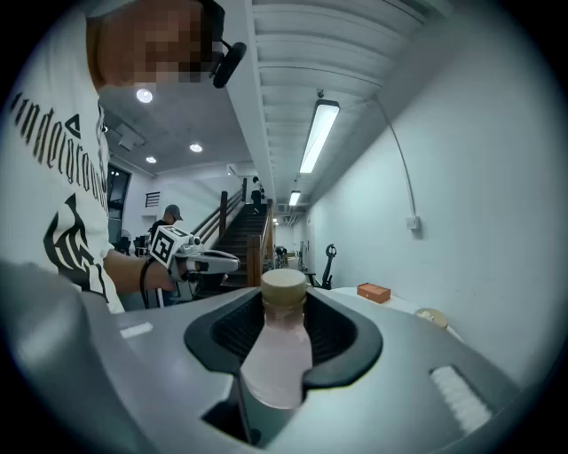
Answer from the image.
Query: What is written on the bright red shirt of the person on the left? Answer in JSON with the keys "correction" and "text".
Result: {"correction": "the shirt is white, not bright red", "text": "it appears to say underground"}
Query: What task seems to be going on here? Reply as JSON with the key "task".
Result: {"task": "picking up or handling an object with a hand-held gripper"}
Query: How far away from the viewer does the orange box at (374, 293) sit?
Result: The orange box at (374, 293) sits about 0.87 m away.
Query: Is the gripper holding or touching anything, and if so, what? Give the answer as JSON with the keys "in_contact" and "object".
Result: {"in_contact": true, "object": "a small bottle with a pale cap, between the black jaws"}
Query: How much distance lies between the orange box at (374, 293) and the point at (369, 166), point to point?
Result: About 1.25 m, straight-line.
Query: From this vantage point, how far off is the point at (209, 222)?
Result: 2.96 m or so.
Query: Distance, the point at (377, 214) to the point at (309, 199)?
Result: About 3.20 m apart.
